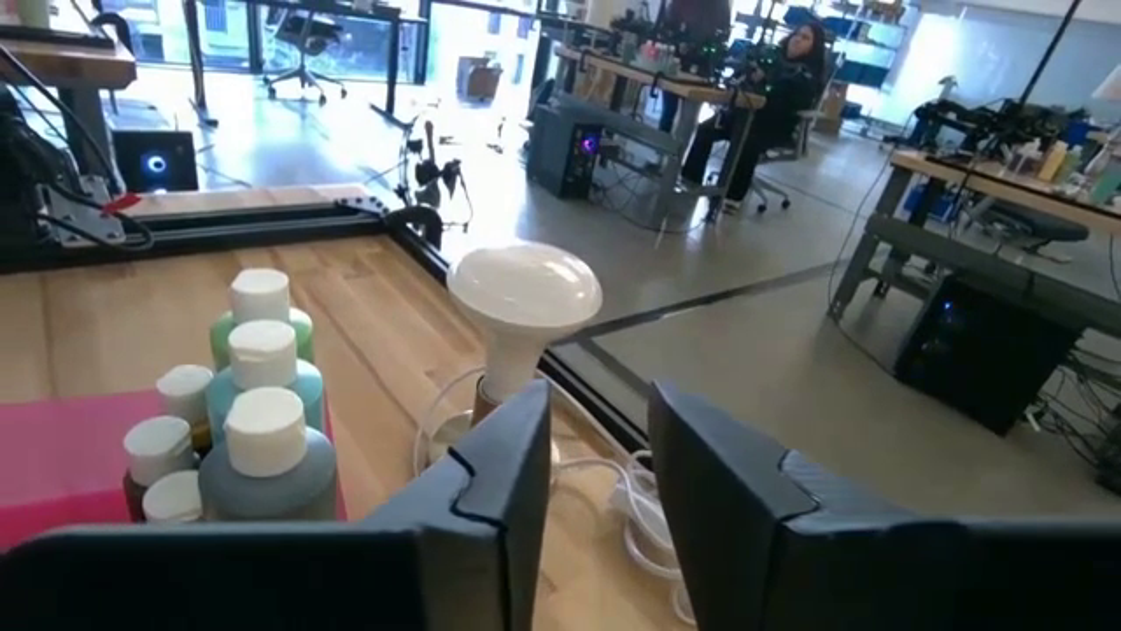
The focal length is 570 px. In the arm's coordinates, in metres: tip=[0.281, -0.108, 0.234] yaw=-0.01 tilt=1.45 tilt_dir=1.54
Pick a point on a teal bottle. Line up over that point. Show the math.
Teal bottle: at (267, 358)
Spot straight below the gripper: below the picture
Gap right in the picture: about -0.123 m
Gap up in the picture: about 0.114 m
Picture right, in the arm's axes = (cos(yaw), sin(yaw)) = (cos(-0.01), sin(-0.01)) = (1.000, -0.010)
Picture up, in the arm's axes = (-sin(yaw), cos(yaw)) = (0.010, 1.000)
Move = gap right * picture right + gap up * picture up = -0.123 * (1.000, -0.010) + 0.114 * (0.010, 1.000) = (-0.122, 0.115) m
New position = tip + move = (0.281, -0.108) + (-0.122, 0.115) = (0.159, 0.007) m
Distance to move = sqrt((-0.122)^2 + 0.115^2) = 0.168 m
Lined up already (within 0.02 m)? 0.168 >= 0.02, so no
